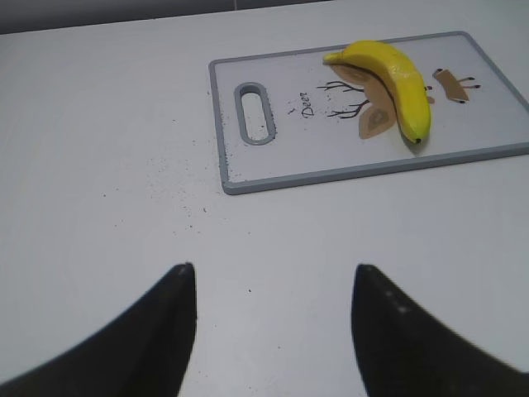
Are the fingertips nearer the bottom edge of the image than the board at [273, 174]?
yes

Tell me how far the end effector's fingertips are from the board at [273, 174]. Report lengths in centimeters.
31.3

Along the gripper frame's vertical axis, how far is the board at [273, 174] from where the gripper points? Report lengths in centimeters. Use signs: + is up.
-6.6

